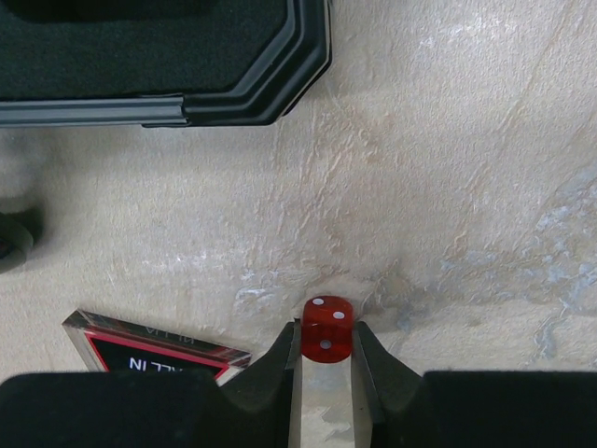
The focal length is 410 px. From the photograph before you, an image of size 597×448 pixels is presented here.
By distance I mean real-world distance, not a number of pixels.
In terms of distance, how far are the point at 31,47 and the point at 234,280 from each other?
9.5cm

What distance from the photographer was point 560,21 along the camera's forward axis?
108mm

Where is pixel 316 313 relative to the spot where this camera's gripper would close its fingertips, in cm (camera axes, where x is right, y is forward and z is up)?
(-0.4, -0.2, 0.6)

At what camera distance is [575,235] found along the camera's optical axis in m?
0.130

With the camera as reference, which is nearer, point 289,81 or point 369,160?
point 289,81

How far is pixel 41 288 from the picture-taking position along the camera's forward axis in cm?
16.3

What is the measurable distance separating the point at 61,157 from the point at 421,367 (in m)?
0.151

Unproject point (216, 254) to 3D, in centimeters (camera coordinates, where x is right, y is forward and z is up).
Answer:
(-2.9, 14.9, -1.1)

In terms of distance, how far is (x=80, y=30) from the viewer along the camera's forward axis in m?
0.076

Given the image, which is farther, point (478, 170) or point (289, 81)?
point (478, 170)

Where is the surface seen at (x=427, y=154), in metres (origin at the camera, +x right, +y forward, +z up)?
(0.041, 0.126, 0.022)

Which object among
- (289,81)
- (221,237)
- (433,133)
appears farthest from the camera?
(221,237)

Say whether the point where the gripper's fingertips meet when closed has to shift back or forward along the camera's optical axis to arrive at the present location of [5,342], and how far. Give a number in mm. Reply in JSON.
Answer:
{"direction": "forward", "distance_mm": 30}

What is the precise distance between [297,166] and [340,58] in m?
0.036

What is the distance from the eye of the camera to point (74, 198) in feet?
0.483

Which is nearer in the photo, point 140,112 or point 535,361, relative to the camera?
point 140,112

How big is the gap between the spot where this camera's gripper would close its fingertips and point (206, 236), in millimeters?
54

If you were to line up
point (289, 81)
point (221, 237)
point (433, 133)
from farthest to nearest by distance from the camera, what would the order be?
point (221, 237)
point (433, 133)
point (289, 81)

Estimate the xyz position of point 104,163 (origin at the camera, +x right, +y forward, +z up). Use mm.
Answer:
(-65, 141, 20)

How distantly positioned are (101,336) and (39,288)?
0.031 metres

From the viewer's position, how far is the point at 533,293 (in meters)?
0.139

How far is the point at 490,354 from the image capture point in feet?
0.494

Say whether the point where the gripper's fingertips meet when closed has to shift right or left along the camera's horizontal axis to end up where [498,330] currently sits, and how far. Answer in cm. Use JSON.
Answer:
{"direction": "right", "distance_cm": 6.5}

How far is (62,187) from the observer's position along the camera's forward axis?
0.480 ft

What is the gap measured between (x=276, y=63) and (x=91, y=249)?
0.376ft

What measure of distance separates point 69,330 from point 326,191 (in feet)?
0.361

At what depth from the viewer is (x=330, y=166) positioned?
13.2cm
